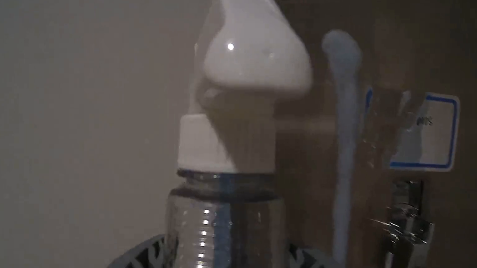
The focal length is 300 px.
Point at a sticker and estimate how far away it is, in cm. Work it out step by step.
Pixel: (428, 144)
Edges: (421, 170), (429, 93)
Apparent size = √((429 - 421)² + (170 - 93)²) = 77 px
Real size ≈ 5.8 cm
Distance = focal length × real size / apparent size = 300 × 5.8 / 77 = 22.6 cm
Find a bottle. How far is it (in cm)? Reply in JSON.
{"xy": [225, 260], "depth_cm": 8.0}
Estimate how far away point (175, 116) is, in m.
0.248
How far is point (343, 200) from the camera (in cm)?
21.8
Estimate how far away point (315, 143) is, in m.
0.212
